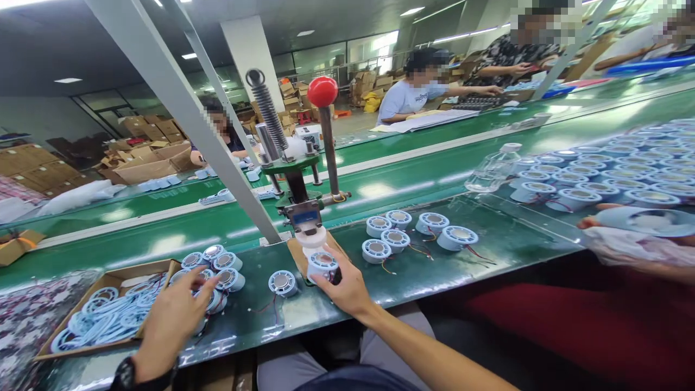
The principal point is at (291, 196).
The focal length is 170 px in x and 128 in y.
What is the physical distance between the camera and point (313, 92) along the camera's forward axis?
0.632 ft

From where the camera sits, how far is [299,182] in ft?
0.75

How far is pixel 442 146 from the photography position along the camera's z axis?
0.82 metres

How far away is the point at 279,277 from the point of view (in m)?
0.37

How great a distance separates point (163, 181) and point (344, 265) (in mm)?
1213

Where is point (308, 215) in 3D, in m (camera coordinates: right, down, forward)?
(0.027, 0.040, 0.278)

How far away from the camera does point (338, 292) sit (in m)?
0.28

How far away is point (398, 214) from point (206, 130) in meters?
0.50

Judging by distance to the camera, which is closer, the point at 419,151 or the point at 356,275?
the point at 356,275

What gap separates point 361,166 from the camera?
788 mm

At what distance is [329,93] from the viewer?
0.19 metres

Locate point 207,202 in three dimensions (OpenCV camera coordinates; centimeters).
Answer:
(-38.6, 3.3, 78.7)

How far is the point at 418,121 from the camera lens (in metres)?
1.12

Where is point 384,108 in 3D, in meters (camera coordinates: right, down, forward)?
(0.707, -0.896, 1.306)

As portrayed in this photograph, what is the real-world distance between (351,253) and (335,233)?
8.7cm

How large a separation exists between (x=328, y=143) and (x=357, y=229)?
376 millimetres

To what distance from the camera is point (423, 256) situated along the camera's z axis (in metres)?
0.41

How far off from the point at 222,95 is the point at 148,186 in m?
0.84

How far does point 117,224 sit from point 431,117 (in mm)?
1979
